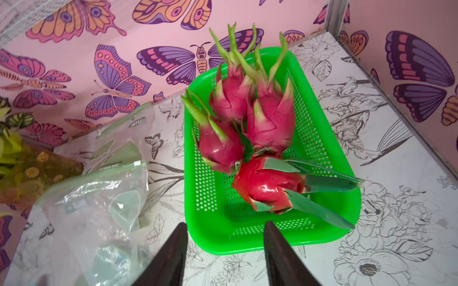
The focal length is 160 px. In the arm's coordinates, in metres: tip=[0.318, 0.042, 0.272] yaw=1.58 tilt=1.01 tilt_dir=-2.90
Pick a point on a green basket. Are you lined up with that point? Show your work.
Green basket: at (248, 239)
Spot straight below the gripper: (273, 234)
Offset right in the picture ≈ -0.028 m
Offset up in the picture ≈ -0.007 m
Picture right, in the arm's axes = (cos(yaw), sin(yaw)) = (cos(1.58), sin(1.58)) = (-0.009, 1.000)
Picture up, in the arm's axes = (-sin(yaw), cos(yaw)) = (-1.000, -0.009)
Move = offset right × picture right + offset up × picture up = -0.028 × (-0.009, 1.000) + (-0.007) × (-1.000, -0.009) = (0.007, -0.028) m
Goal = tip + move = (0.318, 0.042) + (0.007, -0.028) = (0.325, 0.014) m
Distance to move = √(0.007² + (-0.028)²) = 0.029 m
Lined up (within 0.02 m)? 0.029 ≥ 0.02, so no
